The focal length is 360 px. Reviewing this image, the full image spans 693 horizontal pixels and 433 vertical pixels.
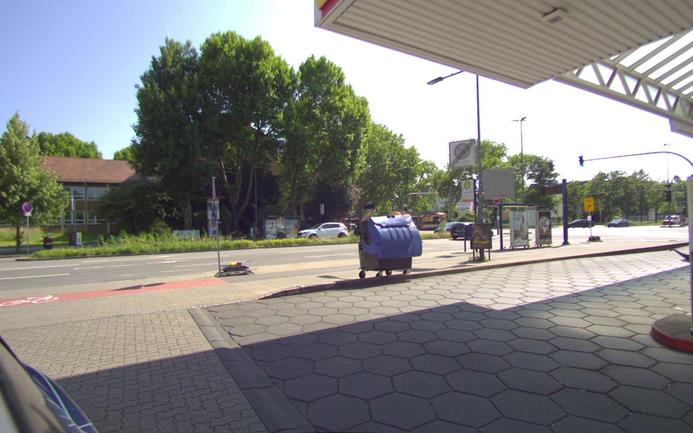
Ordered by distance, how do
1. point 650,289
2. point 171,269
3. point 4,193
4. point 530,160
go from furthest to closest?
1. point 530,160
2. point 4,193
3. point 171,269
4. point 650,289

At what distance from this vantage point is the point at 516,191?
12.6m

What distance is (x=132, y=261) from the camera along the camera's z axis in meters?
17.5

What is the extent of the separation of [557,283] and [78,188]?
64.6 meters

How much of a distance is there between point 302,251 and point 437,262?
10.5 metres

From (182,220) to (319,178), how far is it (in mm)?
17872

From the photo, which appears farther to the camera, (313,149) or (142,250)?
(313,149)

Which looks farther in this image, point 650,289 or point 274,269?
point 274,269

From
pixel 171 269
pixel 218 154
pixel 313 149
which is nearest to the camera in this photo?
pixel 171 269

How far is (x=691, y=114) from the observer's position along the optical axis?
14080 mm

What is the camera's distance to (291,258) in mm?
18041

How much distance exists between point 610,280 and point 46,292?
530 inches

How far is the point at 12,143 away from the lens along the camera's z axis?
22691 mm

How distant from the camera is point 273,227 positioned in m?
34.9

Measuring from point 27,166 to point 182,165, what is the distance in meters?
11.8

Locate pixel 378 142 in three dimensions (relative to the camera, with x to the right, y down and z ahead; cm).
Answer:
(627, -1201, 6134)

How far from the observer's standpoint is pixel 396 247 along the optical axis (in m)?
8.39

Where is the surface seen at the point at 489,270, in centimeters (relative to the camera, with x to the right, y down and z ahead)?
(399, 145, 972)

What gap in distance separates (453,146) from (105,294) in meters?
12.0

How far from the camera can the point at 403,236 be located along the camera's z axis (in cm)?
855

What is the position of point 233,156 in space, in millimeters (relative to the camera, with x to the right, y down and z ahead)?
(-12501, -6662, 41958)

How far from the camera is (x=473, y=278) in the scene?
27.8 feet

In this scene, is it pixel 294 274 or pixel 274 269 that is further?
pixel 274 269
